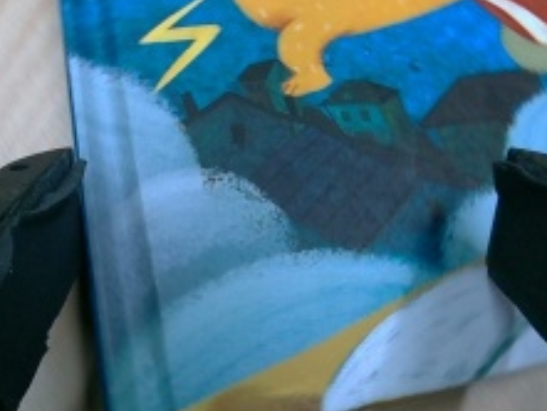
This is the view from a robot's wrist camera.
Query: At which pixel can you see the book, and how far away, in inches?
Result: column 320, row 184, 4 inches
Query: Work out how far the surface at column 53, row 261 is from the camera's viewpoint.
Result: around 3 inches
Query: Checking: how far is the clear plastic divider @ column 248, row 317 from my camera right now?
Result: There isn't a clear plastic divider in this view.
